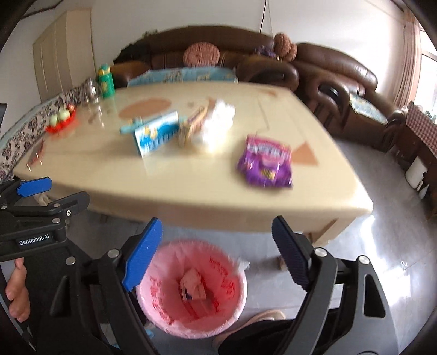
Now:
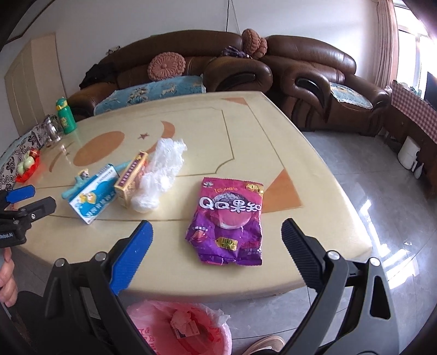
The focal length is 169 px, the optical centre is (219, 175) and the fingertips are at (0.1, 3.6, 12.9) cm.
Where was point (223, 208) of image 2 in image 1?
[265, 153]
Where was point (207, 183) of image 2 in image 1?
[251, 137]
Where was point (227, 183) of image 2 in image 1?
[266, 139]
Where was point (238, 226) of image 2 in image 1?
[275, 166]
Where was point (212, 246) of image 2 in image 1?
[257, 173]
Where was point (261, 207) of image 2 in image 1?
[290, 158]
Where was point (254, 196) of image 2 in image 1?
[286, 150]
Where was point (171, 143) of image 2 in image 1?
[225, 105]
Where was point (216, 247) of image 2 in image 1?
[260, 174]
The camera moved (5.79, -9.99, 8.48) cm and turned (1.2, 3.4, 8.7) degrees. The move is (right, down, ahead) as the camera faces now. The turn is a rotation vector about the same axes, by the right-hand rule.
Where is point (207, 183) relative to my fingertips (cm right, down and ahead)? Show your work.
Same point in image 1: (251, 137)
Lens distortion: small
Without the rotation = (251, 137) rotated by (-1.2, -3.4, -8.7) degrees = (235, 137)
Shift in y = 137 - 183 = -46 px
Pixels from centre = 137 - 175 = -38 px
Depth = (focal length * move down - pixels from centre * move ahead) / shift = (169 * (-9.99) - (-38) * 8.48) / (-46) = (-1688.31 - (-322.24)) / (-46) = -1366.07 / (-46) = 29.7 cm
Right of the camera = (x - centre x) * depth / focal length = (207 - 219) * 29.7 / 169 = -2.1 cm
Down from the camera = (y - centre y) * depth / focal length = (183 - 175) * 29.7 / 169 = 1.4 cm
Offset = (right, down, depth) - fingertips = (-2.1, 1.4, 29.7) - (0.1, 3.6, 12.9) = (-2.2, -2.2, 16.8) cm
Between the fingers? no
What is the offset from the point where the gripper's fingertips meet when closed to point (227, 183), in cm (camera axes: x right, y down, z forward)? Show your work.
Same point in image 1: (266, 139)
Lens distortion: small
Without the rotation = (266, 139) rotated by (-1.2, -3.4, -8.7) degrees = (250, 137)
Shift in y = 137 - 183 = -46 px
Pixels from centre = 137 - 175 = -38 px
Depth = (focal length * move down - pixels from centre * move ahead) / shift = (169 * (-9.99) - (-38) * 8.48) / (-46) = (-1688.31 - (-322.24)) / (-46) = -1366.07 / (-46) = 29.7 cm
Right of the camera = (x - centre x) * depth / focal length = (227 - 219) * 29.7 / 169 = 1.4 cm
Down from the camera = (y - centre y) * depth / focal length = (183 - 175) * 29.7 / 169 = 1.4 cm
Offset = (right, down, depth) - fingertips = (1.4, 1.4, 29.7) - (0.1, 3.6, 12.9) = (1.3, -2.2, 16.8) cm
Between the fingers? no
